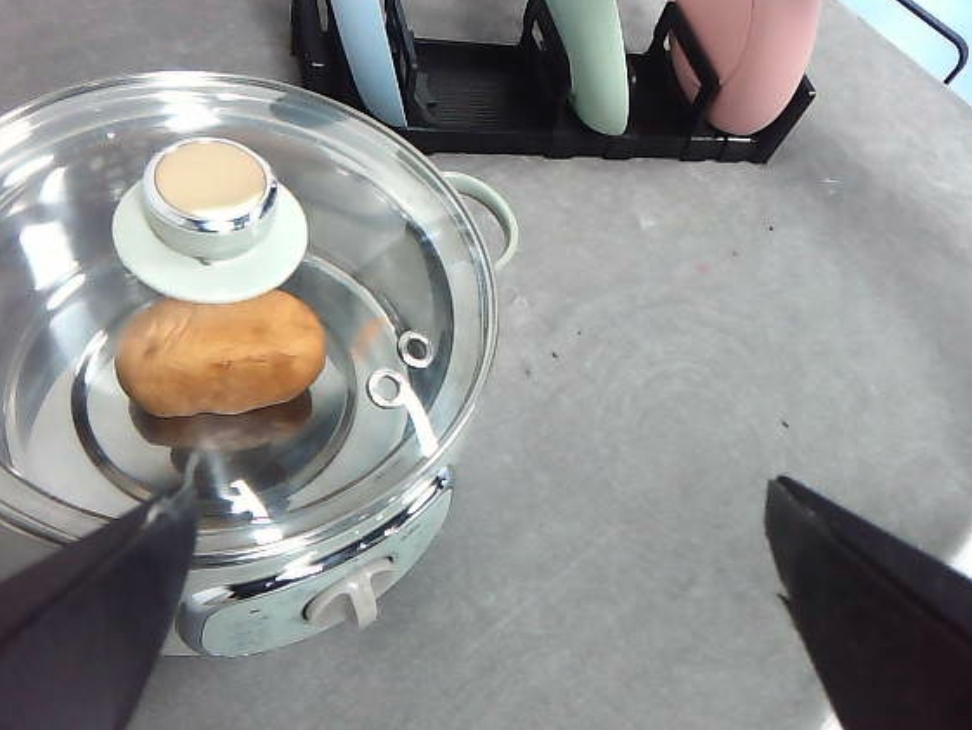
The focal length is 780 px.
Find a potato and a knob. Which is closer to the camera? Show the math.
Potato: at (189, 358), depth ≈ 36.1 cm
Knob: at (356, 592), depth ≈ 31.1 cm
Compare the depths: 31.1 < 36.1
Closer to the camera: knob
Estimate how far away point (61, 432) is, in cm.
37.7
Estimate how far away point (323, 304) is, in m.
0.456
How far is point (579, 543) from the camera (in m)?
0.456
